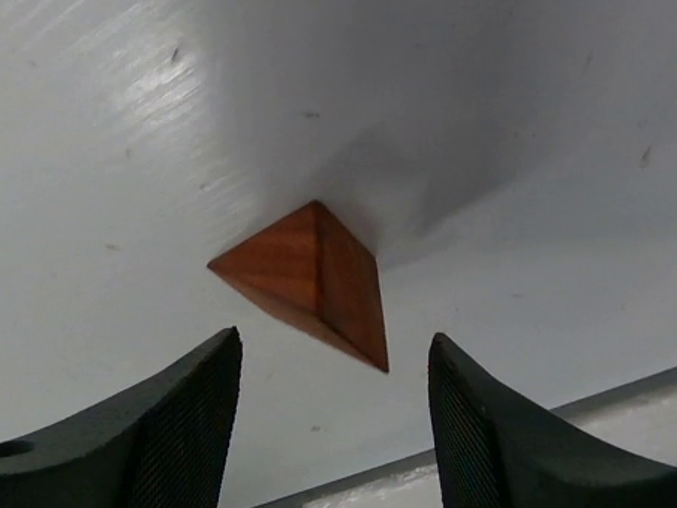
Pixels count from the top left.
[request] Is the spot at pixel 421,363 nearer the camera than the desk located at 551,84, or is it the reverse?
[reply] the desk located at 551,84
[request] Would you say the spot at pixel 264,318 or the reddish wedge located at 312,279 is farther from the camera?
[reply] the spot at pixel 264,318
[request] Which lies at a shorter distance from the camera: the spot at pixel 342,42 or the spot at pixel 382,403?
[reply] the spot at pixel 342,42
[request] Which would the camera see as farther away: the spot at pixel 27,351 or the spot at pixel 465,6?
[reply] the spot at pixel 27,351
